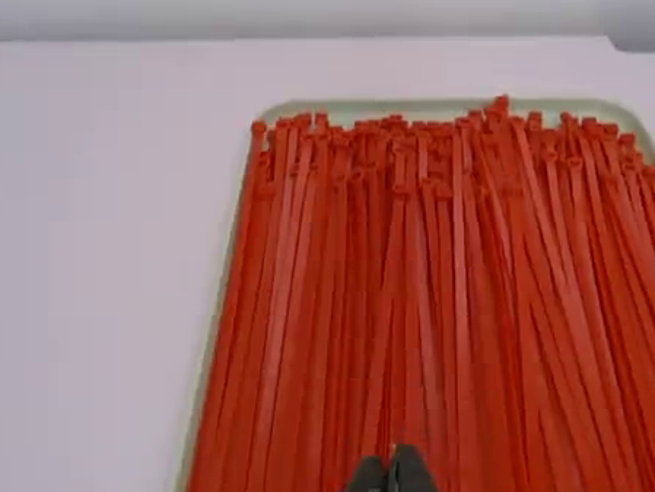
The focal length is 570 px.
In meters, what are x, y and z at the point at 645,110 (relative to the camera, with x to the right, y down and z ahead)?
(0.233, -0.100, 0.400)

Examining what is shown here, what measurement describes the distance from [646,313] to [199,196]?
0.844 feet

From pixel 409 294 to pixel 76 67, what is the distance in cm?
35.0

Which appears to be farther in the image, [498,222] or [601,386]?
[498,222]

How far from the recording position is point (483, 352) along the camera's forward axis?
0.250m

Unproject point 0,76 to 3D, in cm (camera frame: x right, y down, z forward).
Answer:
(-25.0, -13.0, 47.0)

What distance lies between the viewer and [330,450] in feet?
0.743

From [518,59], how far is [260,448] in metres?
0.377

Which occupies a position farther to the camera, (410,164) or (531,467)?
(410,164)

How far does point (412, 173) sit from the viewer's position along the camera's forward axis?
1.127 feet

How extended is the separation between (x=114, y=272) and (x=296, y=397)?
0.131m

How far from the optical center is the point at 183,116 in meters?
0.418

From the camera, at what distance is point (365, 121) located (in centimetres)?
39.3

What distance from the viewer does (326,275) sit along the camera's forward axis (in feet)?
0.951

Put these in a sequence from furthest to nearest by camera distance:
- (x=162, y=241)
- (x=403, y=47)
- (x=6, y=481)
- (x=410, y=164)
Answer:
(x=403, y=47), (x=410, y=164), (x=162, y=241), (x=6, y=481)

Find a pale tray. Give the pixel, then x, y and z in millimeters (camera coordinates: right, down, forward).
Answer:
(222,358), at (-47, 51, 263)

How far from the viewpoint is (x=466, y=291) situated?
0.276 metres

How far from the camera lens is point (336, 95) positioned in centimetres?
43.1
